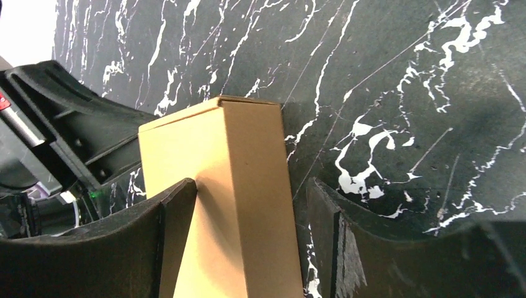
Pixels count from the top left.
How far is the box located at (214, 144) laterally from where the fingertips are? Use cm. Left by 1.8 cm
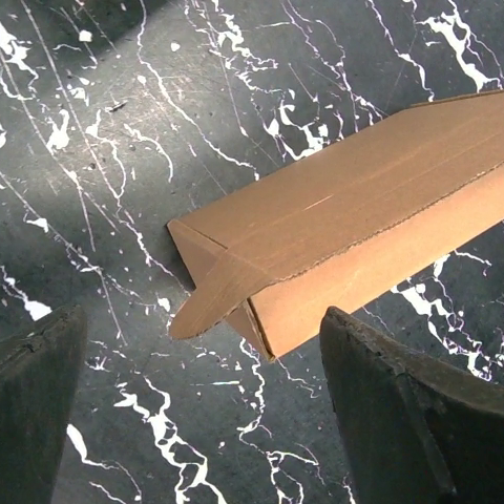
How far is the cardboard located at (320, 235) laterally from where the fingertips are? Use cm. Right by 4.2 cm
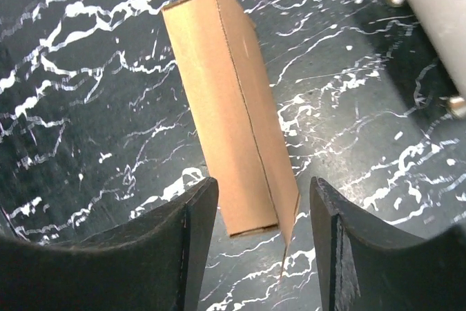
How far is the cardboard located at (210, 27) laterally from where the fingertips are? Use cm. Left by 3.9 cm
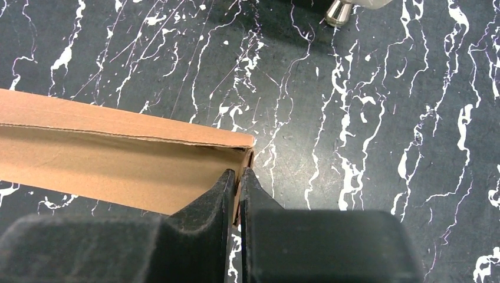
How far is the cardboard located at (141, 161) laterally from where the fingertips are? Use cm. Left by 6.1 cm
